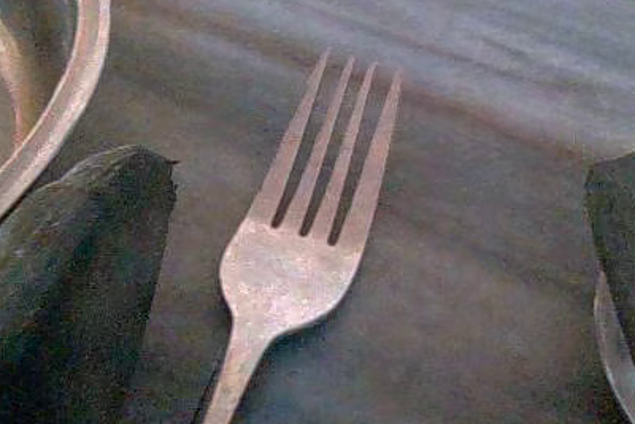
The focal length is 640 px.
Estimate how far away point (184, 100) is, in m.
0.149
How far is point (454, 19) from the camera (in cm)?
18.4
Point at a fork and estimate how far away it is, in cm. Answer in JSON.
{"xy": [291, 264], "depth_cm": 11.9}
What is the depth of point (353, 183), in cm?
13.6
